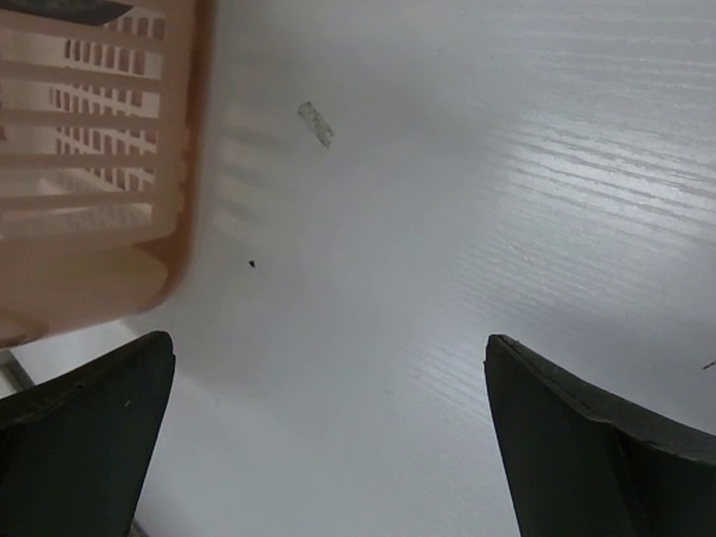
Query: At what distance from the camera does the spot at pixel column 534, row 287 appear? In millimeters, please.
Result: 213 millimeters
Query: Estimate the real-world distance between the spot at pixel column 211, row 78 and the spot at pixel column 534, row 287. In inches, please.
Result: 9.6 inches
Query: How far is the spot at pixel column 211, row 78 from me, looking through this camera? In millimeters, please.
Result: 343 millimeters
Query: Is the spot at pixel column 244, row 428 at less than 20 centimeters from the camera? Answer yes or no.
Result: no
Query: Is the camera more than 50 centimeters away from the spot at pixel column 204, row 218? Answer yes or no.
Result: no
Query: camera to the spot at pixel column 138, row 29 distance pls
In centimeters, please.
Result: 29.7 centimeters
